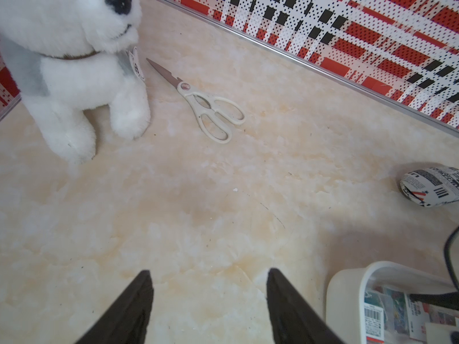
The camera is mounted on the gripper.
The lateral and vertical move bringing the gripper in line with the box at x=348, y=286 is 158 mm right and 122 mm down.
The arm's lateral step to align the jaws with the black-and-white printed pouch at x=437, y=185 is 377 mm right.
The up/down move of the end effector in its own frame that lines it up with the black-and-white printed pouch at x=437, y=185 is 78 mm down.
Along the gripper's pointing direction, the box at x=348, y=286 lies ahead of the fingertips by 78 mm.
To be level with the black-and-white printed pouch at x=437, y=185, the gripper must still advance 210 mm.
